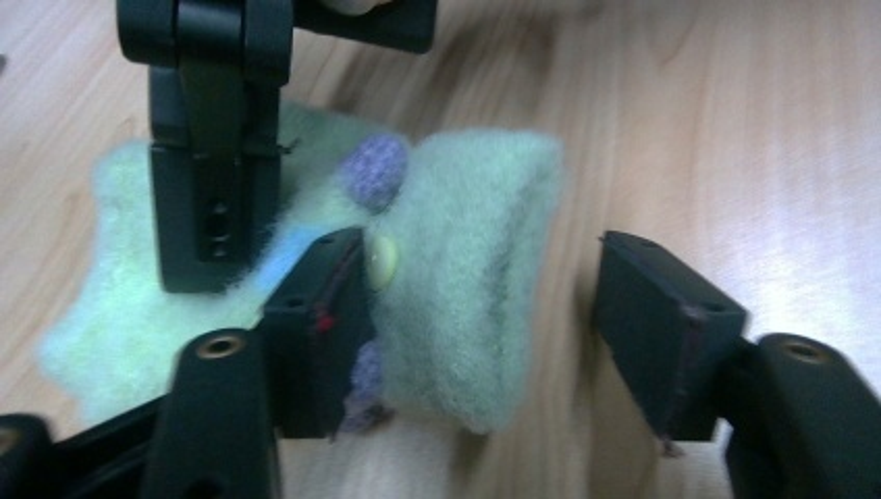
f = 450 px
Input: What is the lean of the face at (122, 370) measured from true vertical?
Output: 75 deg
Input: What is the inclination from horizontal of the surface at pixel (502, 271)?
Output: 60 deg
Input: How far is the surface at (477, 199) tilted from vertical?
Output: 78 deg
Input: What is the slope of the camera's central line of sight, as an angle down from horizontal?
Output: 58 deg
